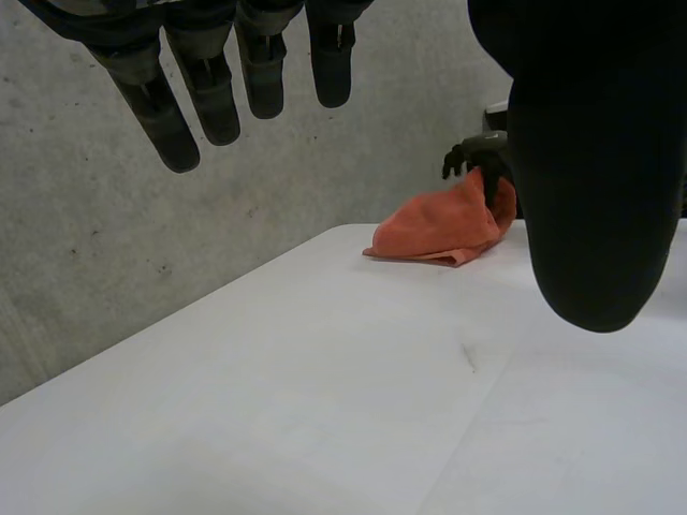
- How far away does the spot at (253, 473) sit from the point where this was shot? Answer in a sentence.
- Looking through the camera, the spot at (253, 473) is about 32.6 cm away.
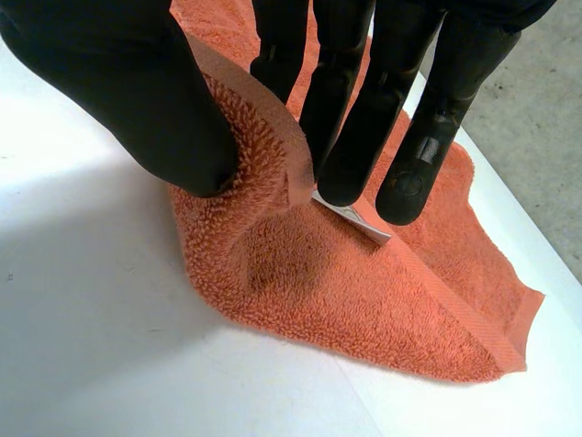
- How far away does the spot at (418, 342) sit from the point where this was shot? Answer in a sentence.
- Looking through the camera, the spot at (418, 342) is about 20.5 cm away.
